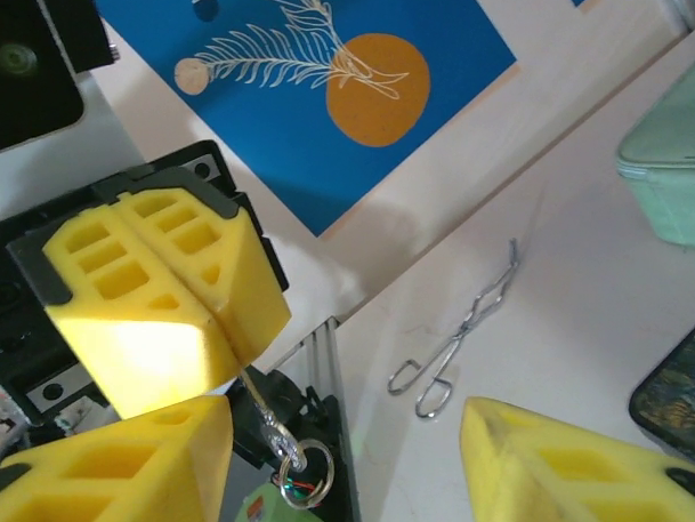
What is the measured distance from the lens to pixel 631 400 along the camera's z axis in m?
0.235

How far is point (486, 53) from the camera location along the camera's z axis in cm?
67.5

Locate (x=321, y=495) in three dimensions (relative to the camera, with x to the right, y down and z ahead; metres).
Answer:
(-0.026, 0.231, 0.442)

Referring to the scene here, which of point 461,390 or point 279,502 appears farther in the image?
point 461,390

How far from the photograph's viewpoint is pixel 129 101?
0.648 metres

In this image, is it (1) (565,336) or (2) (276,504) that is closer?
(2) (276,504)

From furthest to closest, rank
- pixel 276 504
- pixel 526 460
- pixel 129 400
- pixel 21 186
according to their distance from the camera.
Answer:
pixel 276 504
pixel 21 186
pixel 129 400
pixel 526 460

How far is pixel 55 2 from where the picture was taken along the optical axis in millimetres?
119

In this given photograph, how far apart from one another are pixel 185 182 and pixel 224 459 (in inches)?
3.06

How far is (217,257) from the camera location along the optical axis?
102 millimetres

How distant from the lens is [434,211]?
0.757 m

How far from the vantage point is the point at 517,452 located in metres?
0.069

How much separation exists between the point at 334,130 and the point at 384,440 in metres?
0.452

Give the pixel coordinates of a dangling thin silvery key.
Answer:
[263,406]

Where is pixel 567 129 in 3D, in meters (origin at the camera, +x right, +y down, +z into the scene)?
(0.358, -0.214, 0.727)

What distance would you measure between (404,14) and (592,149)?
1.071 ft

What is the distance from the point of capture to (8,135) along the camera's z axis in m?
0.120

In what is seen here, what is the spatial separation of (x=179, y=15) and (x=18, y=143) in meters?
0.600
